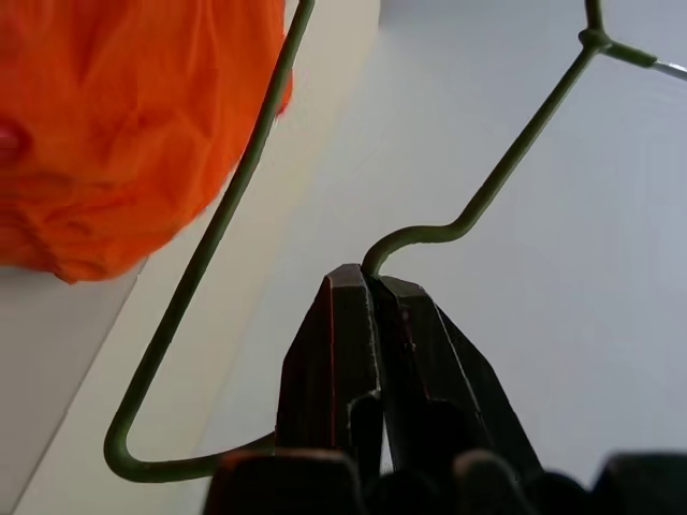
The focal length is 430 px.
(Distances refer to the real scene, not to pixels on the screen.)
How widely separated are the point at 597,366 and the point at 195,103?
0.552 meters

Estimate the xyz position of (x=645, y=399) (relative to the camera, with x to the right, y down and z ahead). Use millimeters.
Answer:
(378, 175, 515)

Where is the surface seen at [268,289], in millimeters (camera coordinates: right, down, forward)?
(-98, 46, 605)

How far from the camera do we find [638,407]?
0.512 metres

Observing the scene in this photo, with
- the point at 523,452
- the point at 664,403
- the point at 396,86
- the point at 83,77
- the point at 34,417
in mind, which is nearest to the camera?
the point at 523,452

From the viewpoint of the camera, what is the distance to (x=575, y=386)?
0.525 meters

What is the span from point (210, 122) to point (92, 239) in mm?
92

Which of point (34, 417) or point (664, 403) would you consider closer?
point (34, 417)

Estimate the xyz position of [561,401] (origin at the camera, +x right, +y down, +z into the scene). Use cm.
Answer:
(27.8, 18.0, 52.2)

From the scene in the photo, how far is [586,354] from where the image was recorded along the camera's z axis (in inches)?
21.11

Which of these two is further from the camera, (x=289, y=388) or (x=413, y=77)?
(x=413, y=77)

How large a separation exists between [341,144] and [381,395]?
663mm

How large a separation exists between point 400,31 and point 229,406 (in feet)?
2.294

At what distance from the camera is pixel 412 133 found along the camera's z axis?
27.16 inches

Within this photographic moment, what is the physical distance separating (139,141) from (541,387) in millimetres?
528

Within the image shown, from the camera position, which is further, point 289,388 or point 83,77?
point 83,77

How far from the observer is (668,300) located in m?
0.547

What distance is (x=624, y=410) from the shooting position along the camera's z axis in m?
0.513

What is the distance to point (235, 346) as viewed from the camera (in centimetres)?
57.1

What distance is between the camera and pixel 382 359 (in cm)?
7.1

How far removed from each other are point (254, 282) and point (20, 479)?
13.58 inches

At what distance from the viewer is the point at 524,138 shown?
122 mm

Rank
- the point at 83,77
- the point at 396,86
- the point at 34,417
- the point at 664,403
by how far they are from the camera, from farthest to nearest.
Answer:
the point at 396,86, the point at 664,403, the point at 34,417, the point at 83,77
